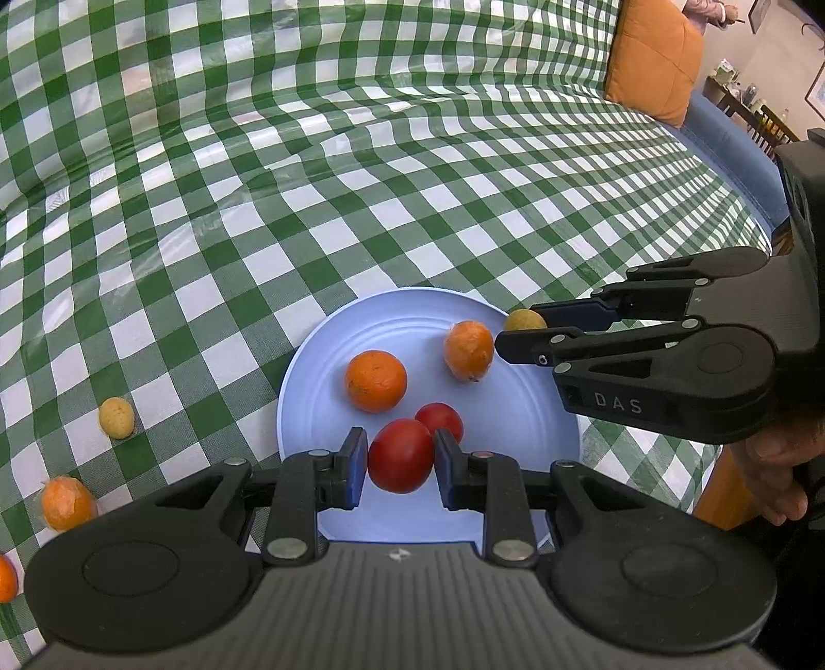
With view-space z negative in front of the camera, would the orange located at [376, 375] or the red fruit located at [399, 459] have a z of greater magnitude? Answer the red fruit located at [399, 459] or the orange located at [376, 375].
The orange
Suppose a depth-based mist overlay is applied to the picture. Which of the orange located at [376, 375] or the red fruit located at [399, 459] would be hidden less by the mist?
The red fruit
